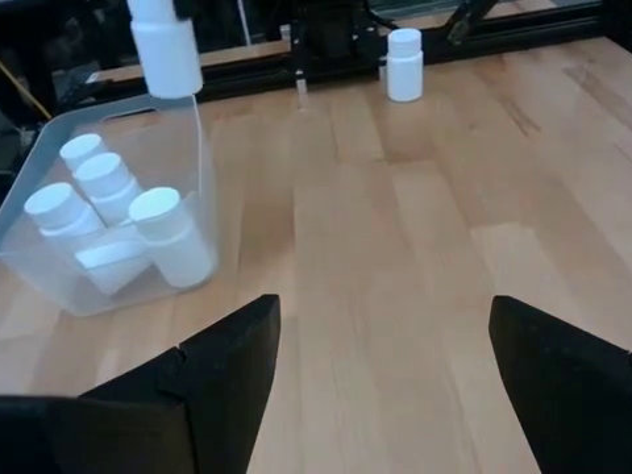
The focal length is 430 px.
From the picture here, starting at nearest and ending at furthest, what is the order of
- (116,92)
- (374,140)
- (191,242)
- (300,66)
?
1. (191,242)
2. (374,140)
3. (300,66)
4. (116,92)

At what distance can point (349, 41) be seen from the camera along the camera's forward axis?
52.8 centimetres

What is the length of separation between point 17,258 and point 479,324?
11.83 inches

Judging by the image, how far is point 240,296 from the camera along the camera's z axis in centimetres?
32.3

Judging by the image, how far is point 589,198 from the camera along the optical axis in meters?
0.339

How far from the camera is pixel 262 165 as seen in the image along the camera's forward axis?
1.455 feet

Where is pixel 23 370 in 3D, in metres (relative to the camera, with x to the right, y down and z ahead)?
(-0.206, 0.094, 0.305)

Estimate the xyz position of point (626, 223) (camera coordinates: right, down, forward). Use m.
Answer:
(0.237, -0.011, 0.314)

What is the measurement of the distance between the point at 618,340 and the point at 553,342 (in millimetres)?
227

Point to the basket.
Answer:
(191, 158)

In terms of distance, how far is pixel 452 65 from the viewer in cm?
53.8

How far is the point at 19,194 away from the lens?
1.078 feet

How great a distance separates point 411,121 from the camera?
0.460 metres

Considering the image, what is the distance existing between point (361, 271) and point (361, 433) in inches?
4.74

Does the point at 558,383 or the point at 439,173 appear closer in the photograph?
the point at 558,383

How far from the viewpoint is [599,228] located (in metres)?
0.314

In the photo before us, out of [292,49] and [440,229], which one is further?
[292,49]

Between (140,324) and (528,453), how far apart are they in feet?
0.873
